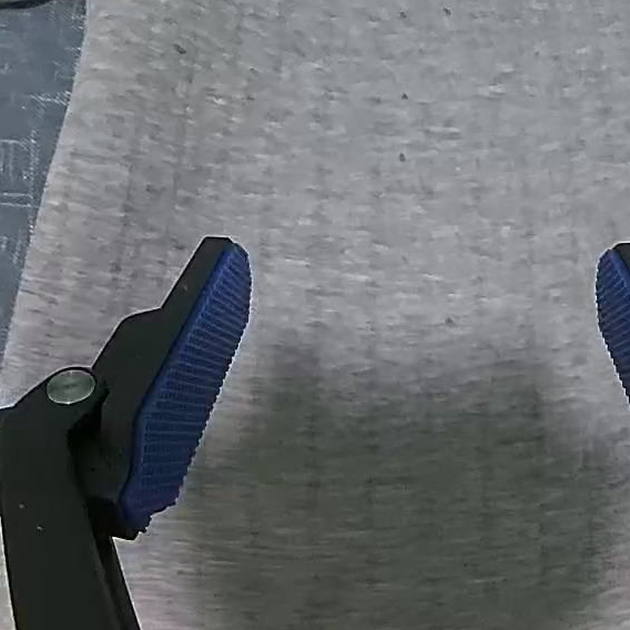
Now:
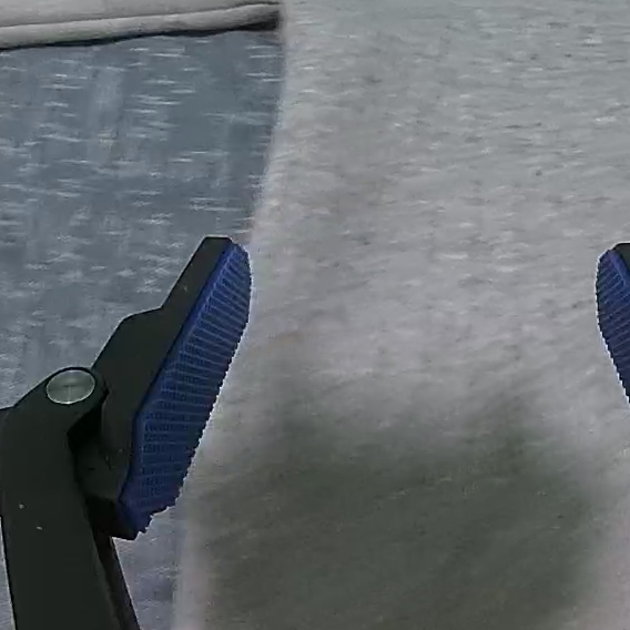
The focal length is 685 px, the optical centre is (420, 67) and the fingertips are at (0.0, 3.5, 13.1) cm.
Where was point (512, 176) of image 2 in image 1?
[370, 162]
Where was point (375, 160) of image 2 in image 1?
[190, 146]
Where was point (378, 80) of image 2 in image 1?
[194, 49]
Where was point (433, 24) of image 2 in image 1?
out of view
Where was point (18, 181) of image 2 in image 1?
out of view
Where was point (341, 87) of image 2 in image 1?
[142, 59]
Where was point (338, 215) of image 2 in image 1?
[135, 215]
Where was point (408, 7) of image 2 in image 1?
out of view
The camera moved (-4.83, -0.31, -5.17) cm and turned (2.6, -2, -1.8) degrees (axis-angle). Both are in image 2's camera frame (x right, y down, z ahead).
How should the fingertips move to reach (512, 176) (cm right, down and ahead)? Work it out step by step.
Match in image 1: (370, 162)
Lens distortion: small
Corrected for the turn = (370, 162) rotated by (-2.6, 2, 1.8) degrees = (390, 192)
Disparity in x = 390 - 512 = -122 px
Pixels from centre = 390 - 420 = -30 px
Depth = (focal length * move right - pixels from centre * move ahead) / disparity = (685 * (-4.83) - (-30) * (-5.17)) / (-122) = (-3308.55 - 155.1) / (-122) = -3463.65 / (-122) = 28.4 cm
Right of the camera = (x - centre x) * depth / focal length = (512 - 420) * 28.4 / 685 = 3.8 cm
Down from the camera = (y - centre y) * depth / focal length = (176 - 67) * 28.4 / 685 = 4.5 cm
From the fingertips = (right, down, depth) - fingertips = (3.8, 4.5, 28.4) - (0.0, 3.5, 13.1) = (3.8, 1.0, 15.3) cm
Would closing now pinch that exact spot? no
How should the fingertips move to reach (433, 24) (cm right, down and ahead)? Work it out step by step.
Match in image 1: out of view, so can't triangulate
Estimated depth: about 30.0 cm
Right of the camera = (x - centre x) * depth / focal length = (433 - 420) * 30.0 / 685 = 0.6 cm
Down from the camera = (y - centre y) * depth / focal length = (24 - 67) * 30.0 / 685 = -1.9 cm
From the fingertips = (right, down, depth) - fingertips = (0.6, -1.9, 30.0) - (0.0, 3.5, 13.1) = (0.6, -5.4, 16.9) cm
Would closing now pinch that exact spot? no
